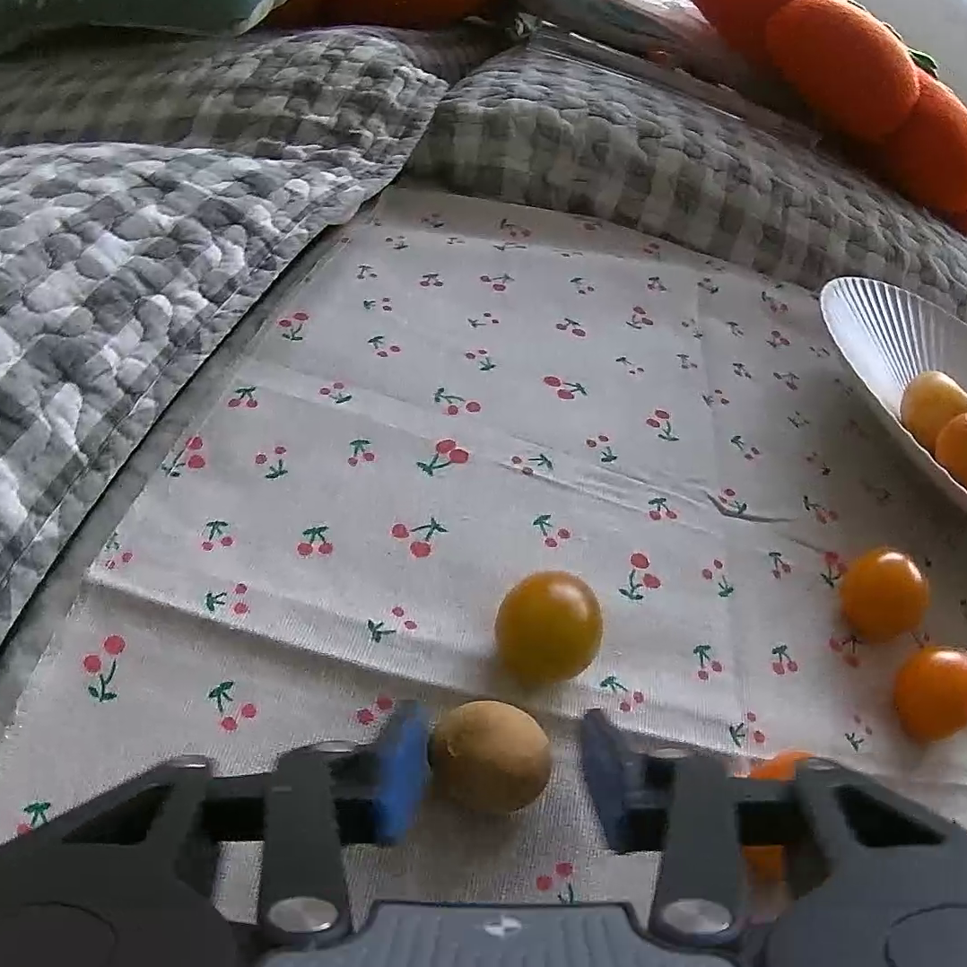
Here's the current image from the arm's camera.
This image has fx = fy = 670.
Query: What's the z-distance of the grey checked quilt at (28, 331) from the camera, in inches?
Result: That's 6.1in.
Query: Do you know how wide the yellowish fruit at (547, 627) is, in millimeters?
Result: 29mm wide.
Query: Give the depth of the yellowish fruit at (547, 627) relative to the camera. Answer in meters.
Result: Looks like 0.169m.
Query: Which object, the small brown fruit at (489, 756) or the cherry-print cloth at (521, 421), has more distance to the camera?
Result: That would be the cherry-print cloth.
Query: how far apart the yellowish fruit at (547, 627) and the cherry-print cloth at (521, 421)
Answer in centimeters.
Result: The distance is about 10.2cm.
